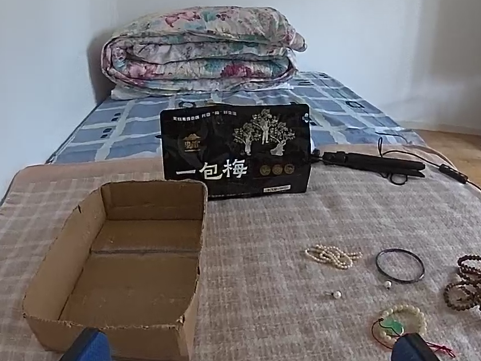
[INFO] the black snack bag at pixel 244,150 span: 9.2 inches
[INFO] true width of the black snack bag at pixel 244,150: 5.7 inches
[INFO] the black snack bag at pixel 244,150 camera range: 21.5 inches
